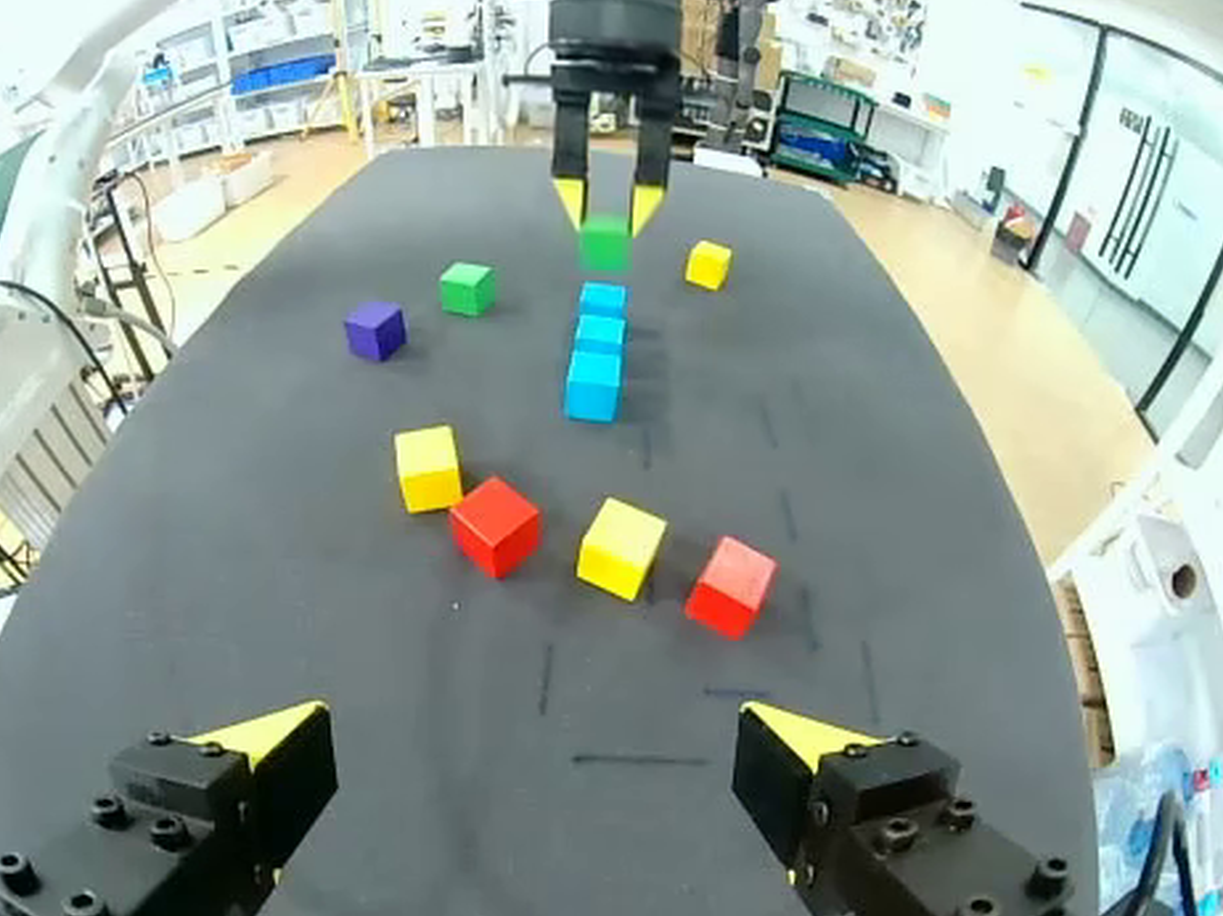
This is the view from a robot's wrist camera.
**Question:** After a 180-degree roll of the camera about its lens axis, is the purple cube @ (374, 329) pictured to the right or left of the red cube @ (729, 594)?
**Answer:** right

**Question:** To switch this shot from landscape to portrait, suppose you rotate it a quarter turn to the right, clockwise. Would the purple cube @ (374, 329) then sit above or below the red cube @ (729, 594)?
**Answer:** above

